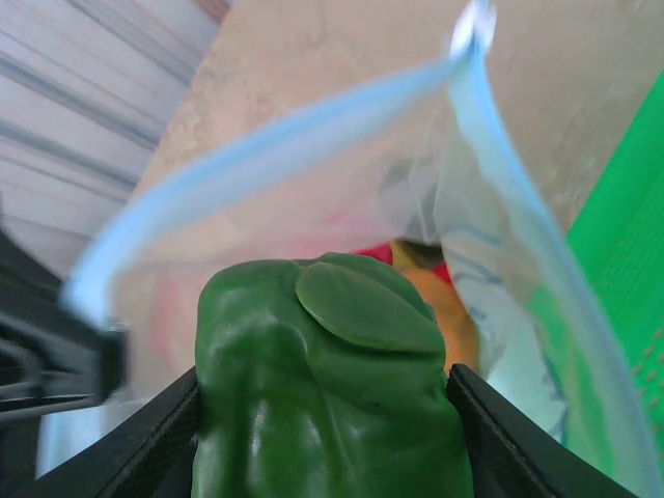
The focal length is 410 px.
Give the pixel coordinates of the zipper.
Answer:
(260,145)

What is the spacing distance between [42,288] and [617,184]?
0.213 meters

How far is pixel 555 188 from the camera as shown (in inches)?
11.00

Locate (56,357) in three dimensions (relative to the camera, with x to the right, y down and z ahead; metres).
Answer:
(-0.052, 0.021, 0.077)

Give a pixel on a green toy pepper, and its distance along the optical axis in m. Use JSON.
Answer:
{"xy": [327, 385], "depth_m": 0.079}

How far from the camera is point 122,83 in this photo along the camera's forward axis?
0.571 m

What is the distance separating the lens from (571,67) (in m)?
0.295

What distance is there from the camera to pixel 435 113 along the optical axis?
13.56 inches

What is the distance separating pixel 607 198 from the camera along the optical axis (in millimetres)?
181

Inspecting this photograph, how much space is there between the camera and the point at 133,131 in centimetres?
60.7

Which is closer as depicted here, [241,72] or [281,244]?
[281,244]

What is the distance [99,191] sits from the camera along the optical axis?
2.005ft

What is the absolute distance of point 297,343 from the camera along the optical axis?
0.081 meters

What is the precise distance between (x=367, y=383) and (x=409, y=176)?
0.928 feet

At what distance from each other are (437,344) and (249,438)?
0.140 feet

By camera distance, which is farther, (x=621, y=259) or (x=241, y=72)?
(x=241, y=72)

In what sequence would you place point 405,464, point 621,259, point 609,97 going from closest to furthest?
point 405,464 < point 621,259 < point 609,97

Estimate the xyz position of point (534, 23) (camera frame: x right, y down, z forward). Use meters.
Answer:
(0.161, -0.175, 0.318)

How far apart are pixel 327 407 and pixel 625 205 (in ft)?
0.558
